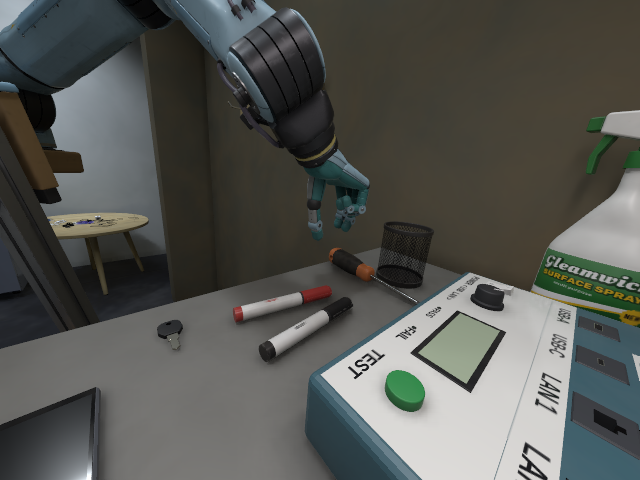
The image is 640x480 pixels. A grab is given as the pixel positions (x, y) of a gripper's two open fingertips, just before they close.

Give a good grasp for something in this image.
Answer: [[293, 319], [328, 342]]

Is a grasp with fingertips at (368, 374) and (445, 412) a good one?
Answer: Yes

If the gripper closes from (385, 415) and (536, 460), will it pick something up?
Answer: No

